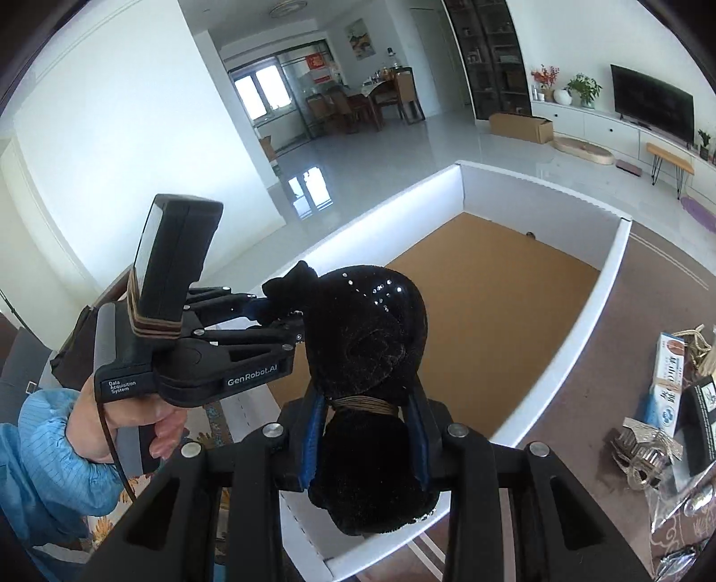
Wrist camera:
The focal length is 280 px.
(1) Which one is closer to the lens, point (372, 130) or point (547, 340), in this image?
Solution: point (547, 340)
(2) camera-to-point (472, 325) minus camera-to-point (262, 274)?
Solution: approximately -50.6 in
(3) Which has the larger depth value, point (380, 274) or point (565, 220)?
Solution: point (565, 220)
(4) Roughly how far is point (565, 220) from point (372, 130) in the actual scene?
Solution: approximately 162.7 in
